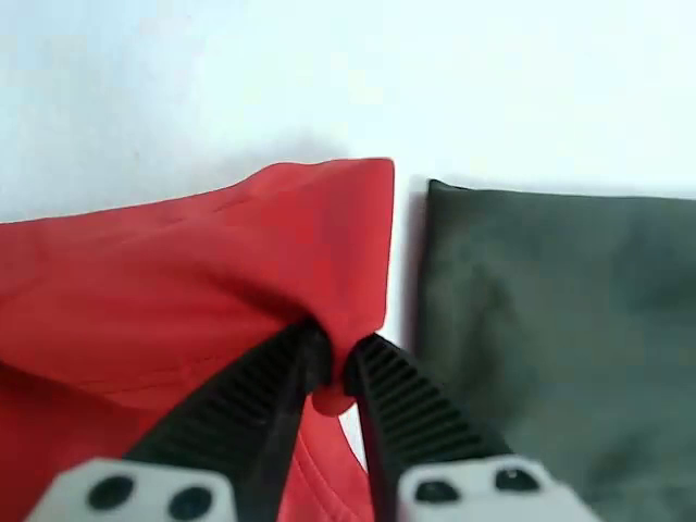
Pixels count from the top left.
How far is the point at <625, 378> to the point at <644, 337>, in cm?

1.9 cm

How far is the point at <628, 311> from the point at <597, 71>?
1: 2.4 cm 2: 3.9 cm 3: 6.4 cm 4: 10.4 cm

4: 10.4 cm

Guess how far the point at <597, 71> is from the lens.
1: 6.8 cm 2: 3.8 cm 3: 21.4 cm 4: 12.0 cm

3: 21.4 cm

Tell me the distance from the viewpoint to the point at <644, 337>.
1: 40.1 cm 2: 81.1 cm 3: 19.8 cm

3: 19.8 cm

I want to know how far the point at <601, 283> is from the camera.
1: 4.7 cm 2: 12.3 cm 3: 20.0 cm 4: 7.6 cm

3: 20.0 cm

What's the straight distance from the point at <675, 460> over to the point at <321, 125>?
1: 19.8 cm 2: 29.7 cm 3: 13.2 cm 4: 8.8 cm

1: 19.8 cm

